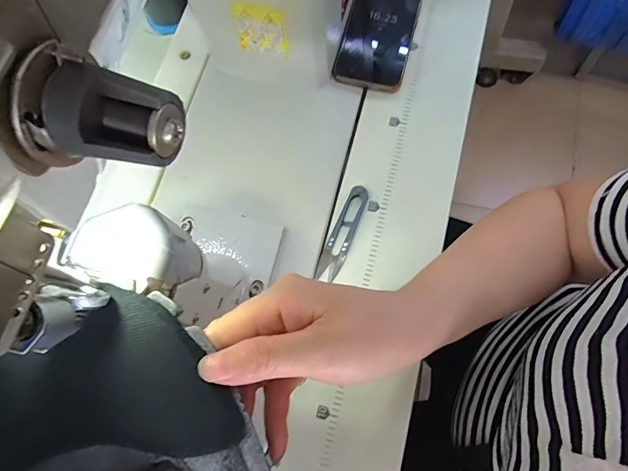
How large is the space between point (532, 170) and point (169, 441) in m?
1.35

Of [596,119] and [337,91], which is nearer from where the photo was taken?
[337,91]

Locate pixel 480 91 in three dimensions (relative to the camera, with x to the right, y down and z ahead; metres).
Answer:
(0.523, -0.452, 1.249)

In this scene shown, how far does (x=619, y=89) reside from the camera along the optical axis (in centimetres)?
119.9

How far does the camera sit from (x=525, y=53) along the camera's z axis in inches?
44.65

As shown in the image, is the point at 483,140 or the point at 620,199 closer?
the point at 620,199

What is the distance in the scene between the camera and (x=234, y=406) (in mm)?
199

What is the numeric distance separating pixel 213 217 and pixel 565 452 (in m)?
0.34

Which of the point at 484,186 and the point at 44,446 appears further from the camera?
the point at 484,186

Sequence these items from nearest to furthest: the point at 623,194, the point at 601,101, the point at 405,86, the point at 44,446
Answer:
the point at 44,446 < the point at 623,194 < the point at 405,86 < the point at 601,101

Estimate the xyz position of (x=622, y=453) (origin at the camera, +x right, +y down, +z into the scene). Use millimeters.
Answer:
(152, 108, 191)

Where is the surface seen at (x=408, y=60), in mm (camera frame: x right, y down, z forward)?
(106, -195, 449)

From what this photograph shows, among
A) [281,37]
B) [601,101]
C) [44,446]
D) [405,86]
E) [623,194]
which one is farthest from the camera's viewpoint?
[601,101]

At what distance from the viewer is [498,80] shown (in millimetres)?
1219

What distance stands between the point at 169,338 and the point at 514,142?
131.2 centimetres

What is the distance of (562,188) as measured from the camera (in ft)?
1.10

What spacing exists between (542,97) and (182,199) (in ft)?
3.92

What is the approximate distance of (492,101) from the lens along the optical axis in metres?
1.24

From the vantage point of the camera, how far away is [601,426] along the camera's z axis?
0.20m

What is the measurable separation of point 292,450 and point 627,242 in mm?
320

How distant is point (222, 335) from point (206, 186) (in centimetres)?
24.0

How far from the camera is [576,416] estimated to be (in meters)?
0.22

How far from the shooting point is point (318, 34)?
1.225 feet
